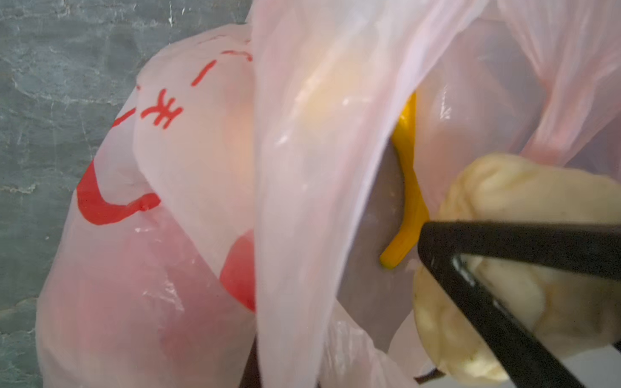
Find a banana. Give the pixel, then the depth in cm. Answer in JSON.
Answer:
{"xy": [409, 190], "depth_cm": 22.5}

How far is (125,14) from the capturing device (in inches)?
7.23

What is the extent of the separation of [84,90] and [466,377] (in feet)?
0.812

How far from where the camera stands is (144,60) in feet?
0.602

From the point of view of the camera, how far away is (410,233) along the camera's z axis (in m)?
0.217

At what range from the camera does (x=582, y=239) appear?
78 millimetres

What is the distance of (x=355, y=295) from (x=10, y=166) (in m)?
0.229

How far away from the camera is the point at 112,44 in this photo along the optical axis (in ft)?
0.584

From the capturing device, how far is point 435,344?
0.124 meters

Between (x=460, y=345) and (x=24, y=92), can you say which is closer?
(x=460, y=345)

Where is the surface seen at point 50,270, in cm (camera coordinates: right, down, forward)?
(-14.3, 3.9, 14.6)

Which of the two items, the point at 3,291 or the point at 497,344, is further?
the point at 3,291

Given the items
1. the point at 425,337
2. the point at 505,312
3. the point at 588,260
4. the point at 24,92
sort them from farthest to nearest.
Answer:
the point at 24,92 > the point at 425,337 > the point at 505,312 > the point at 588,260

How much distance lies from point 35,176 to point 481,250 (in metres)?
0.227

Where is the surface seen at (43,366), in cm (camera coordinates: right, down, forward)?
(-13.5, 8.2, 13.8)

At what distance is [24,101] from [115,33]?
71 millimetres

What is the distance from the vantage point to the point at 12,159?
0.151 metres

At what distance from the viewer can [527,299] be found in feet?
0.322
